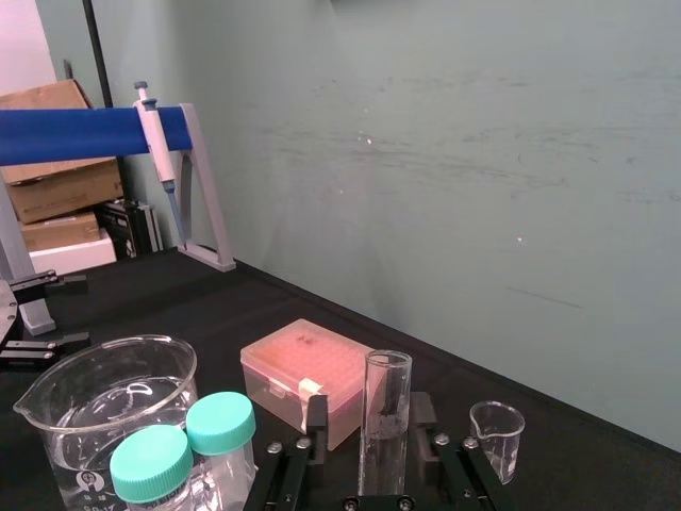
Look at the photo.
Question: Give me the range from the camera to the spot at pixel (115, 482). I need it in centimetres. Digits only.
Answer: 18.2

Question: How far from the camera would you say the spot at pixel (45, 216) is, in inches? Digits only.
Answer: 63.3

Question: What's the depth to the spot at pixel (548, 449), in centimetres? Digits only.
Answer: 34.6

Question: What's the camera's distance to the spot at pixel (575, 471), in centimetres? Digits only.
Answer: 32.5

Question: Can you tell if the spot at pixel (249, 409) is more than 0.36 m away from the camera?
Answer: Nope

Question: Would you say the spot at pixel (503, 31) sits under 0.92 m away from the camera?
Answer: Yep

